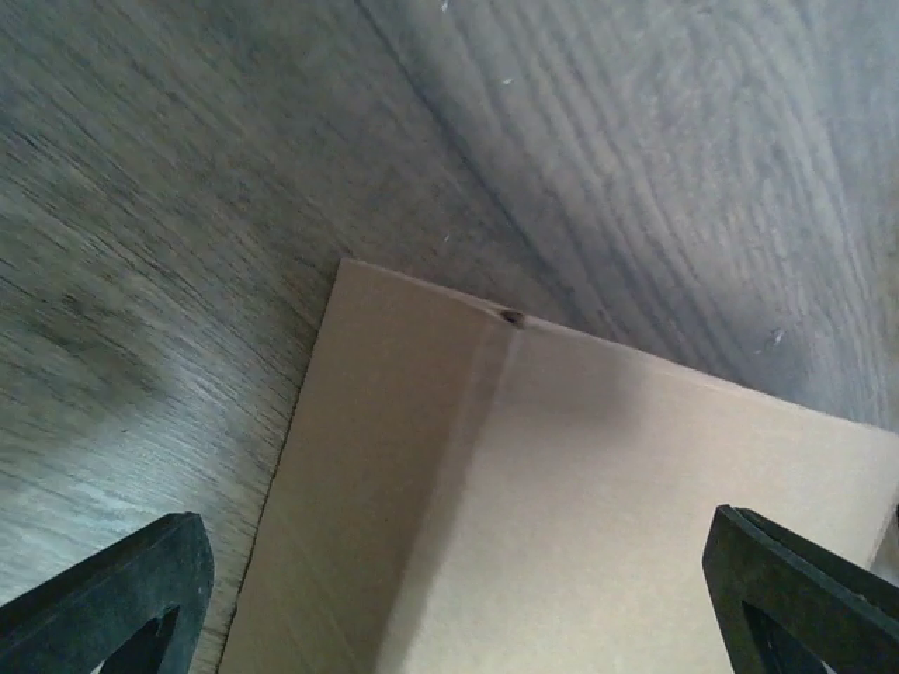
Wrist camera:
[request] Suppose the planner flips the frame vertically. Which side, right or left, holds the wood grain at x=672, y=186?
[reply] right
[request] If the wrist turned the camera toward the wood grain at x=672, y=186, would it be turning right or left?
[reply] right
